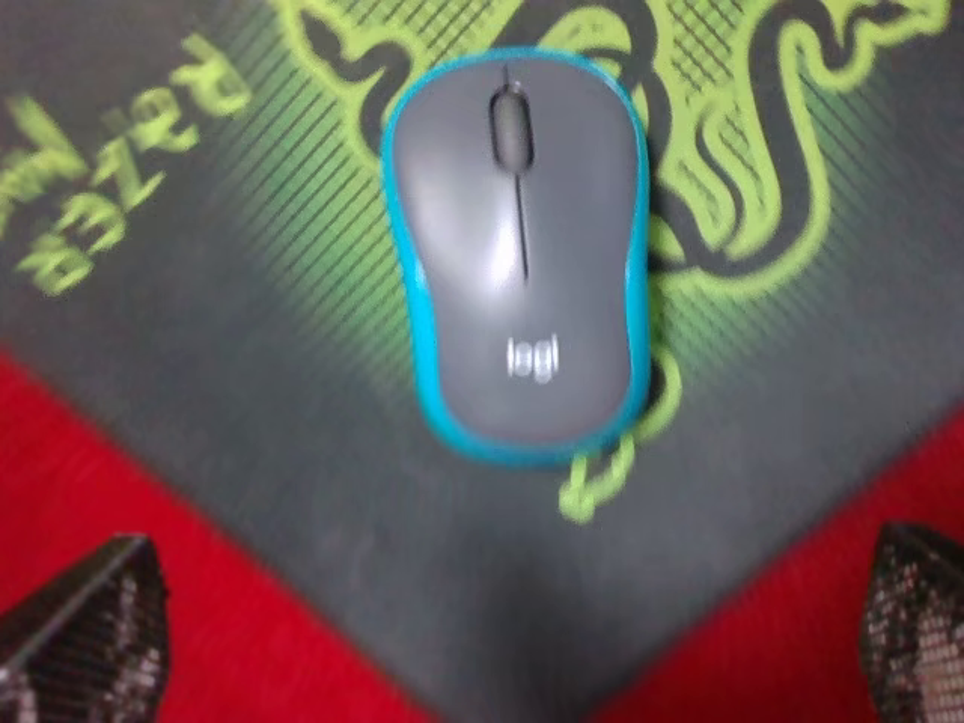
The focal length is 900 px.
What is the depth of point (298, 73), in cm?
21.6
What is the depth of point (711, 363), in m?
0.235
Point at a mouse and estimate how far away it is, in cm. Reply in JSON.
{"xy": [517, 161], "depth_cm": 19.3}
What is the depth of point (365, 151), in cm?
22.1
